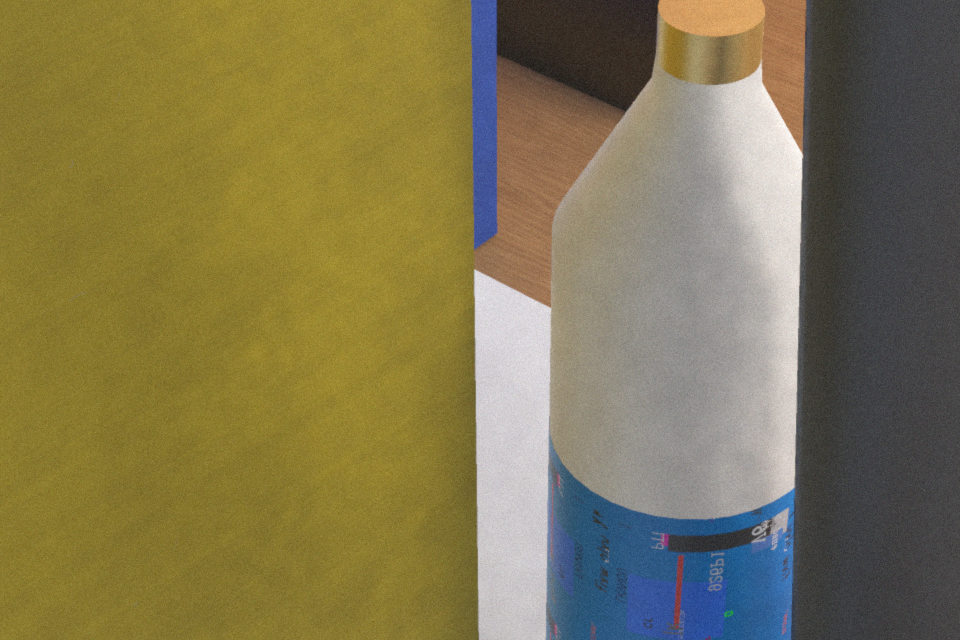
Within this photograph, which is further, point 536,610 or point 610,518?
point 536,610

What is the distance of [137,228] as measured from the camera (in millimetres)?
553

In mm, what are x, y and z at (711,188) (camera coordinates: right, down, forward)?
(66, -37, 651)

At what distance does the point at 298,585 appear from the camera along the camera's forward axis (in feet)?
2.198

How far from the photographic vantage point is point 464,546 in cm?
72.8

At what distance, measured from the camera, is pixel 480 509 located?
93.6cm

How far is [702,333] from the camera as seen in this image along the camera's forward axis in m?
0.661

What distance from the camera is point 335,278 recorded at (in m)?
0.618

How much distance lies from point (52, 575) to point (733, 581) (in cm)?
23.7

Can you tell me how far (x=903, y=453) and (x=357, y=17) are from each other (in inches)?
6.82

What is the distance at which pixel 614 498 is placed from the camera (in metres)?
0.712

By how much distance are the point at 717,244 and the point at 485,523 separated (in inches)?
11.86

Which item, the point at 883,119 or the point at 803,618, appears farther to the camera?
the point at 803,618

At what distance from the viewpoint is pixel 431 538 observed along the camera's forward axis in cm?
71.1

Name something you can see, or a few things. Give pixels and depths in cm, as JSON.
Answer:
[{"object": "bottle", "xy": [678, 353], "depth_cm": 66.6}]

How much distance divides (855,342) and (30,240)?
0.630 ft

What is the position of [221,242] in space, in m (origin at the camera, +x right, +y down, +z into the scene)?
(-0.065, -0.020, 0.577)
